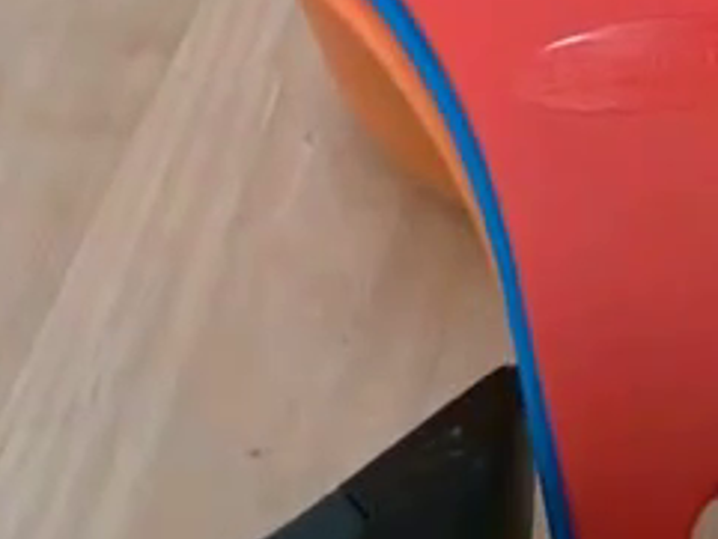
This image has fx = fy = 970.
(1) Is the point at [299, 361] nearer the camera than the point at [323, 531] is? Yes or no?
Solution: No.
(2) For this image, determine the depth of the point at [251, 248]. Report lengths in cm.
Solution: 15.6
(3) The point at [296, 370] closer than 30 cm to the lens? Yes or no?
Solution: Yes.
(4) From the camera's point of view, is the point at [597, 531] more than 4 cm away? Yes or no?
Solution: Yes.
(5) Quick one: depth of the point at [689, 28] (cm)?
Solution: 9.4
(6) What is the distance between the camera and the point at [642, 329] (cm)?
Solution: 8.8
